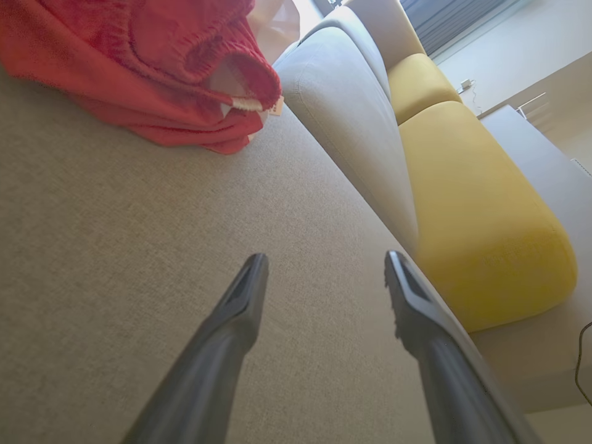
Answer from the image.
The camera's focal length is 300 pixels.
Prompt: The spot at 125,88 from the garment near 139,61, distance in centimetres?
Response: 1.7 centimetres

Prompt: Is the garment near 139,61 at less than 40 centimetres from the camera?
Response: Yep

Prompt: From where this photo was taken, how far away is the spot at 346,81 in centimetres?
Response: 90.3 centimetres

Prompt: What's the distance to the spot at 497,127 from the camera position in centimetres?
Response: 159.7 centimetres

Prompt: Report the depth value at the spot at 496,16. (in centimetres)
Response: 277.0 centimetres

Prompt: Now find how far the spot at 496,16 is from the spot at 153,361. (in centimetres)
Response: 390.8 centimetres

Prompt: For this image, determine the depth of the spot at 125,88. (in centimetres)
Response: 17.2 centimetres

